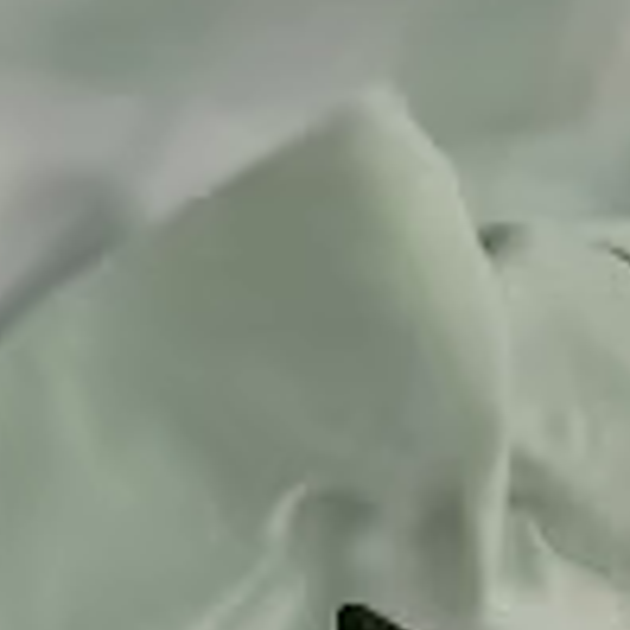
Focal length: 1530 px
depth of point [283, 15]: 8.4 in
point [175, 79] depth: 8.0 in
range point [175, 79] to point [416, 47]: 1.9 in
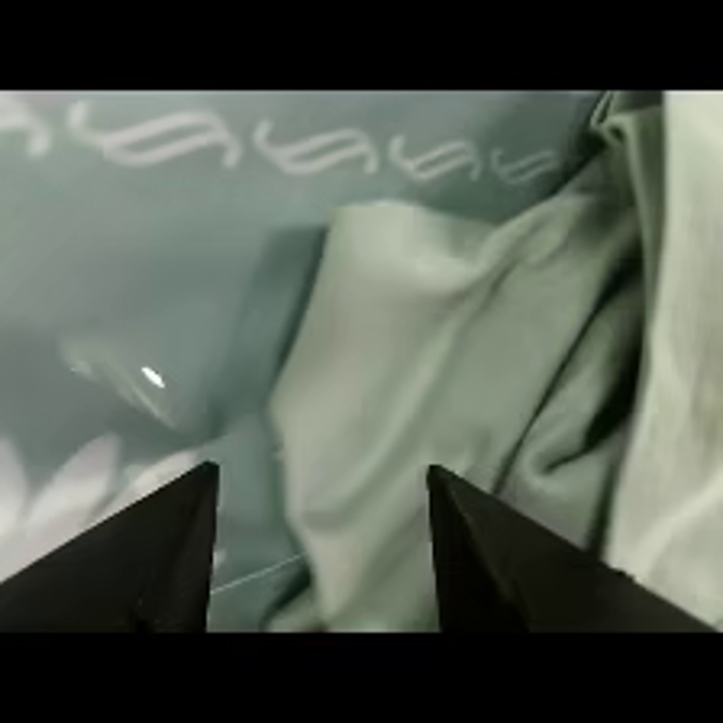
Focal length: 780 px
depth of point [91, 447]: 6.3 in
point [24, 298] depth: 5.3 in
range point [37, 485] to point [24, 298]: 1.7 in
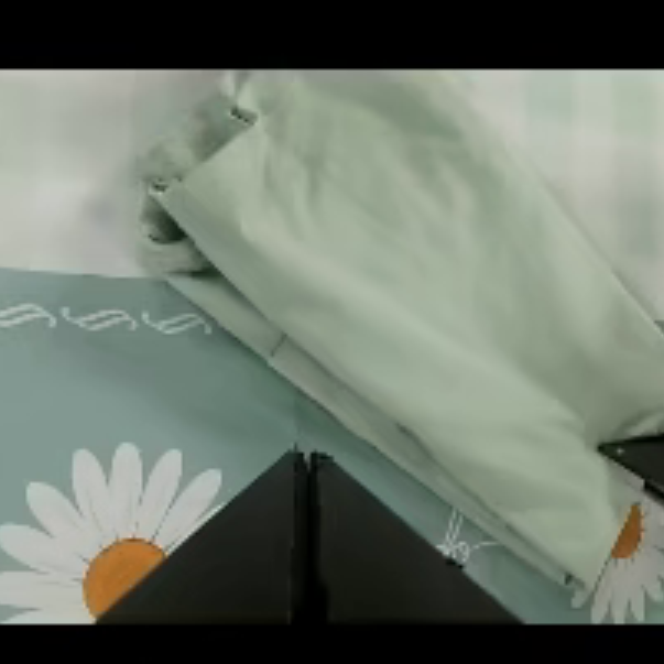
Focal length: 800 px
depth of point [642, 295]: 20.2 in
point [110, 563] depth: 13.0 in
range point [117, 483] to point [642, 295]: 13.9 in
